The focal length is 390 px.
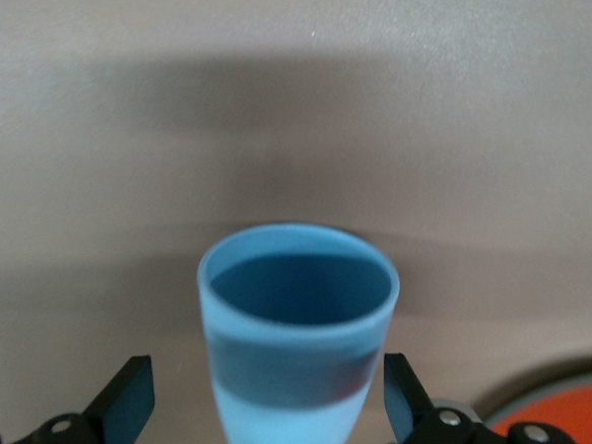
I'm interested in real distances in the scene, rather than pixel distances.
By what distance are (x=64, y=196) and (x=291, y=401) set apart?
142 mm

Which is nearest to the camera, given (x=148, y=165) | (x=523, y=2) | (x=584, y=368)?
(x=523, y=2)

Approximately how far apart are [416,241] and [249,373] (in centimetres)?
9.4

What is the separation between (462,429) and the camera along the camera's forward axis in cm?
10.0

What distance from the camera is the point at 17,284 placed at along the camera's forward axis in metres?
0.208

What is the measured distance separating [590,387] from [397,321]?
9.4 cm

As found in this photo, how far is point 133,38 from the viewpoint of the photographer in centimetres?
16.0

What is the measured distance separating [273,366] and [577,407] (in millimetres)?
156

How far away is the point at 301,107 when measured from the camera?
16.4 centimetres

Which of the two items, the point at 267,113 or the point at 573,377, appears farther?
the point at 573,377

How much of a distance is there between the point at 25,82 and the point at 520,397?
0.929 ft

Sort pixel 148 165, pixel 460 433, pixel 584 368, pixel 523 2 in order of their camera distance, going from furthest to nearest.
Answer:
pixel 584 368, pixel 148 165, pixel 523 2, pixel 460 433

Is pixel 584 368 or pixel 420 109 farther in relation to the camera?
pixel 584 368

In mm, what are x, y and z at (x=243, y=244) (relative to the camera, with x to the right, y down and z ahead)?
(-24, 10, 181)

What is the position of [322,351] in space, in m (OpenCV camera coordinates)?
(0.009, 0.045, 0.139)

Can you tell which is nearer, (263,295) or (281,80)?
(281,80)

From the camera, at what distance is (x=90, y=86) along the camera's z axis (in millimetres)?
168

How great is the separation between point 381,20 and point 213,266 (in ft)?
0.397

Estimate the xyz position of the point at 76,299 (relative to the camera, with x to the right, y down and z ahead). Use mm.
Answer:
(-117, 41, 208)

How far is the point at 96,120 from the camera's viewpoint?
17.3 cm

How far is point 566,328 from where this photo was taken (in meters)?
0.190

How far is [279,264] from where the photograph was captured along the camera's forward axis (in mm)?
187

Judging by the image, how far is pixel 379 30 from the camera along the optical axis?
0.496ft
